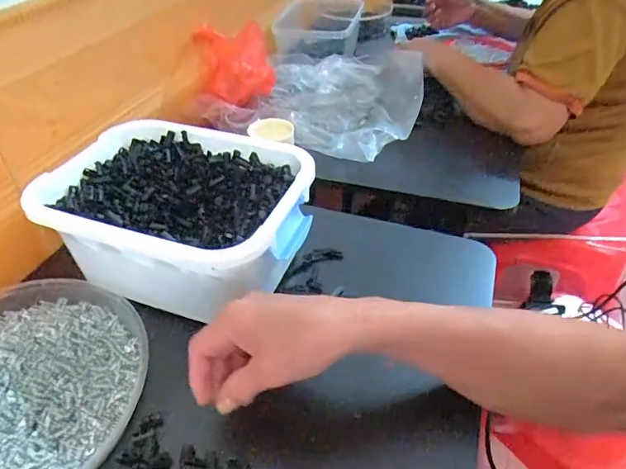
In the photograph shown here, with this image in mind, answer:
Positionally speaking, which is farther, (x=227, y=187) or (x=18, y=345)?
(x=227, y=187)

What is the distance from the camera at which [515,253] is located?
3.337ft

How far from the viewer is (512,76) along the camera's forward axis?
80.0 cm

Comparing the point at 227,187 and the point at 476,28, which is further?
the point at 476,28

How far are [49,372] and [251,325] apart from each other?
0.671 feet

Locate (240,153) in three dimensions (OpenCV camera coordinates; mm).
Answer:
(-81, -90, 521)

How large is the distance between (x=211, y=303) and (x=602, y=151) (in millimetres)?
765

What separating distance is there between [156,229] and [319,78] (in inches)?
17.24

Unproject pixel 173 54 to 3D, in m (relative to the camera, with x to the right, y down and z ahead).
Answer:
(-0.199, -0.256, 0.660)

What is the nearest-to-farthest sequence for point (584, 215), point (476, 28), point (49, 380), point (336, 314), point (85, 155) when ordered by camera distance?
point (336, 314) < point (49, 380) < point (85, 155) < point (584, 215) < point (476, 28)

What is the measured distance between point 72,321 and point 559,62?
0.737 metres

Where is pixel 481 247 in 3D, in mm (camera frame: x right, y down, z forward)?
(199, 15, 547)

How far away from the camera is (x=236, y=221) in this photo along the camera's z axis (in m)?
0.477

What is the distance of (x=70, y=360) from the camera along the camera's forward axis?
420 mm

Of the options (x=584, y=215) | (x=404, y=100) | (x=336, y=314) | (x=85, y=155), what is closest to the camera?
(x=336, y=314)

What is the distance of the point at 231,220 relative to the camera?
1.582 ft

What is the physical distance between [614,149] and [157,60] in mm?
793

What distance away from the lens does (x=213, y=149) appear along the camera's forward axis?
1.746ft

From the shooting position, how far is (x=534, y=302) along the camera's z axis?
2.737ft

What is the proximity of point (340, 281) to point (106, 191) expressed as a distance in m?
0.280

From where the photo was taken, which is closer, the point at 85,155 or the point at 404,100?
the point at 85,155

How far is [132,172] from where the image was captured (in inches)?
20.38

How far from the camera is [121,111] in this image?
25.90 inches
